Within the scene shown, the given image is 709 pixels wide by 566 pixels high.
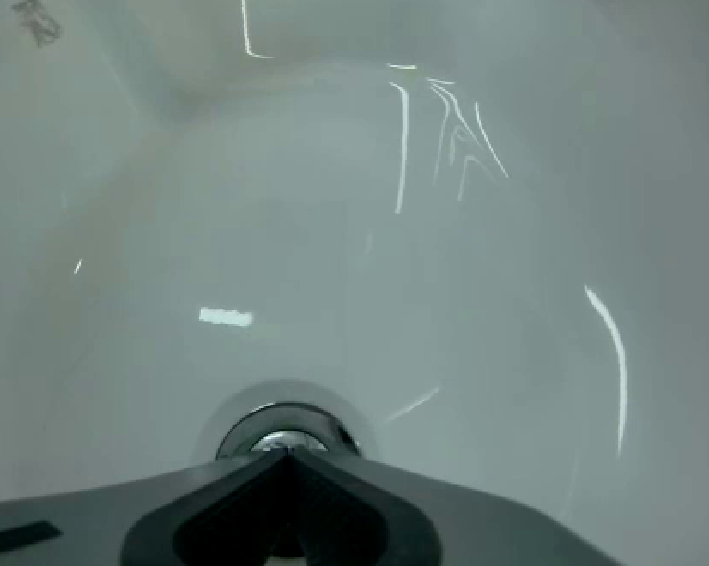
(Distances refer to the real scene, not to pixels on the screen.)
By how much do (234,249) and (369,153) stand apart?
0.545 feet

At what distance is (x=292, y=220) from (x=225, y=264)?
6.6 centimetres

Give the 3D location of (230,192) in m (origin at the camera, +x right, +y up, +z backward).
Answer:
(-0.109, 0.086, -0.215)

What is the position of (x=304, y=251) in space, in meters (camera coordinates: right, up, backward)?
(-0.038, 0.025, -0.199)

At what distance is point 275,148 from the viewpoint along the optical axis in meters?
0.247

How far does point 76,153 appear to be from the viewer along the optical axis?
186 mm

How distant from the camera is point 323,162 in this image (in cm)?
24.4

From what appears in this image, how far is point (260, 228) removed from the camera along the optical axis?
0.202 m

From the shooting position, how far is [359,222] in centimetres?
21.8

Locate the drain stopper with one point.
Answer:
(280, 429)

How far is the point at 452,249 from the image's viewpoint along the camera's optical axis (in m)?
0.222

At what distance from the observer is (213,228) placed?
19.7cm

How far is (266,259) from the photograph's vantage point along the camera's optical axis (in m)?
0.191

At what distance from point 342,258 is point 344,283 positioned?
2.2cm
